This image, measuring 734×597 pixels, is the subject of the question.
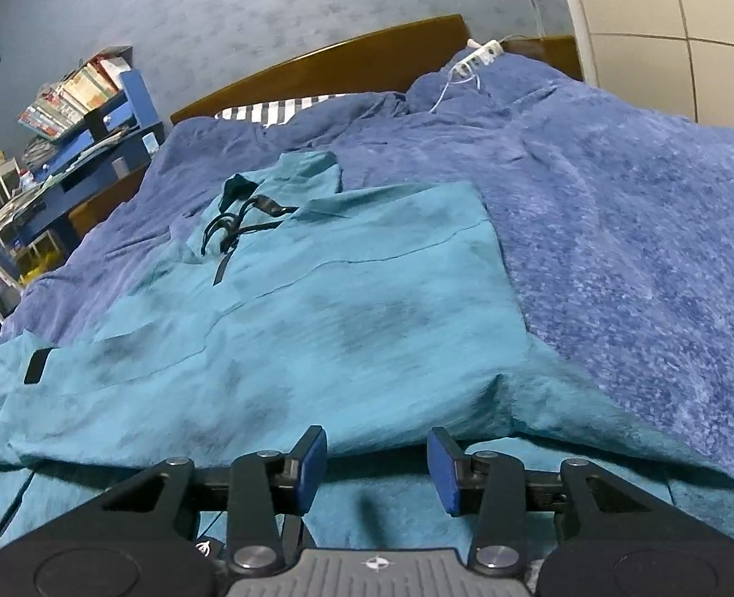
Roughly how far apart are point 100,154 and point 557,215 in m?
1.958

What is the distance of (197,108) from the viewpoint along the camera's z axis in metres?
1.832

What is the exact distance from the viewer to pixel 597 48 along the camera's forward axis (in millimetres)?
1412

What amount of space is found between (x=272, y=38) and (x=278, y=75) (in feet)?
0.710

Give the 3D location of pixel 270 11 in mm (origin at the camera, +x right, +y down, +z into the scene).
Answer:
(-472, -1399, 1600)

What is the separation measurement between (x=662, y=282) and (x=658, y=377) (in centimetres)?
8.1

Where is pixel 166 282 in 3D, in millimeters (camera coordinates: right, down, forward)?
(-286, -26, 540)

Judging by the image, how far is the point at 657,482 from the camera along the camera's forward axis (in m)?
0.119

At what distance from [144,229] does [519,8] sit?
1.811 m

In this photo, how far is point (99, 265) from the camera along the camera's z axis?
0.911 metres

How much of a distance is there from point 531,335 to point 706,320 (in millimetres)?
107

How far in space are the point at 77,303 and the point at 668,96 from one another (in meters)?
1.894

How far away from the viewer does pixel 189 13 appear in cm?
157.7

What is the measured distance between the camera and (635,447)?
0.425ft

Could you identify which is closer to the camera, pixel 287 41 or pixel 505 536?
pixel 505 536

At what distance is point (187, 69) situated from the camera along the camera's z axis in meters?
1.759

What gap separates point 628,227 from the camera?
0.262m

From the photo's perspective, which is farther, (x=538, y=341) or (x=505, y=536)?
(x=538, y=341)

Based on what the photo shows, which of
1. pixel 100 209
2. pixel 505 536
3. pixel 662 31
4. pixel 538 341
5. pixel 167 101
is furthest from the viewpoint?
pixel 167 101

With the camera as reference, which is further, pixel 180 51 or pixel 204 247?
pixel 180 51

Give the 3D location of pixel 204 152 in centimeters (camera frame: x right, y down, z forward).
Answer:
(-67.3, -61.2, 154.3)

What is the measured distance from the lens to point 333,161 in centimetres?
68.0

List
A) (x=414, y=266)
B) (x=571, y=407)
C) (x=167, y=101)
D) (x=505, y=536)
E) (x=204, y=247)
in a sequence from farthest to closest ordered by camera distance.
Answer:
(x=167, y=101) > (x=204, y=247) > (x=414, y=266) > (x=571, y=407) > (x=505, y=536)
